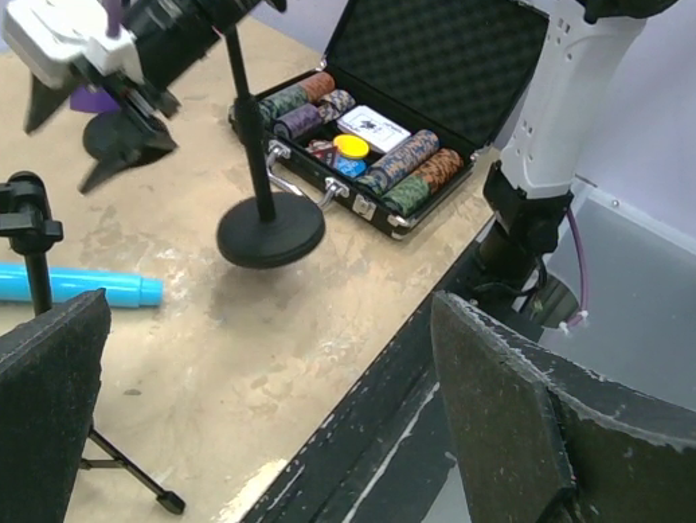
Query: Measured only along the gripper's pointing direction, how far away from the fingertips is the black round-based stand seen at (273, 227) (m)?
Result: 0.280
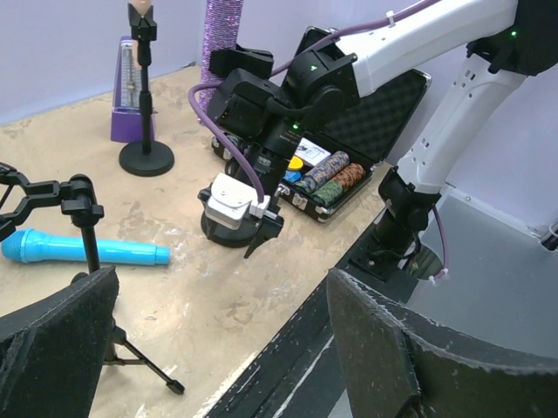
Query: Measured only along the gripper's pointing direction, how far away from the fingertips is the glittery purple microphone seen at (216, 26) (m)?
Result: 0.350
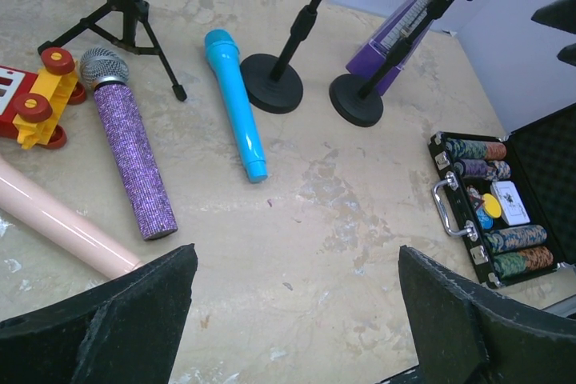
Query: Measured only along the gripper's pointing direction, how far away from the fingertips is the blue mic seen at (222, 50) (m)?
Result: 0.395
